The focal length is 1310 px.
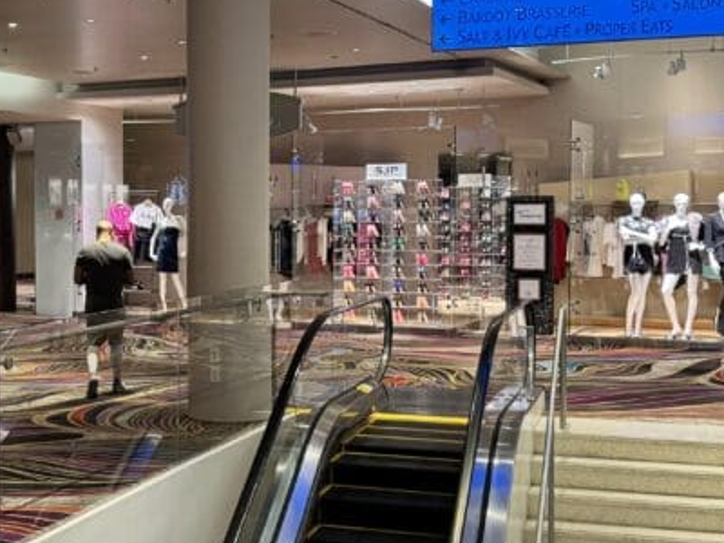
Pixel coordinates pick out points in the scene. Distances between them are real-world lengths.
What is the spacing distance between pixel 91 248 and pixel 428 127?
11.3m

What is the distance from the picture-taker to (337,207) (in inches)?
744

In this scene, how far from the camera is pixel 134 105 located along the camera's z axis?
835 inches

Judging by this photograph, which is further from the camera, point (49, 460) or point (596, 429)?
point (596, 429)

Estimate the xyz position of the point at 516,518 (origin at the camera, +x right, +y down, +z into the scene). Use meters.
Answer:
(0.92, 1.50, 8.24)

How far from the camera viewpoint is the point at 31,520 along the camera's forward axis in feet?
19.3

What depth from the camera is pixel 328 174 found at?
21.6 m

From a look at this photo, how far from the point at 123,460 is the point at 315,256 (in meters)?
12.7

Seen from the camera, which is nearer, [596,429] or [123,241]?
[596,429]

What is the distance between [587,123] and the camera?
16.0 meters

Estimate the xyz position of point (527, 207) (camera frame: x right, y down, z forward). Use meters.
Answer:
(1.62, -0.65, 13.57)

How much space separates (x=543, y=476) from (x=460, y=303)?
9948mm

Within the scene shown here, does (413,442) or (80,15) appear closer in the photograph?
(413,442)

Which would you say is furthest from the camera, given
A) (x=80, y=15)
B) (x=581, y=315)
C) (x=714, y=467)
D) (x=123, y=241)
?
(x=123, y=241)

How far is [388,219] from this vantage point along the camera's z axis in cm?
1866

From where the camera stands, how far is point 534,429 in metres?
9.14

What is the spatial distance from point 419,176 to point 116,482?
15.8 meters

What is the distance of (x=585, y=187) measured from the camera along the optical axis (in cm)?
1596

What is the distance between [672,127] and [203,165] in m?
7.27

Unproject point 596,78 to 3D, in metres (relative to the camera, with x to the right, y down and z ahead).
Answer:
(3.76, -3.15, 22.24)

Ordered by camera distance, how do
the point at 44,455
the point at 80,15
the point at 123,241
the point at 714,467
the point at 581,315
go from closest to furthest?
the point at 44,455
the point at 714,467
the point at 80,15
the point at 581,315
the point at 123,241

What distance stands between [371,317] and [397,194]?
883cm

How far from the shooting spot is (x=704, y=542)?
27.2 ft
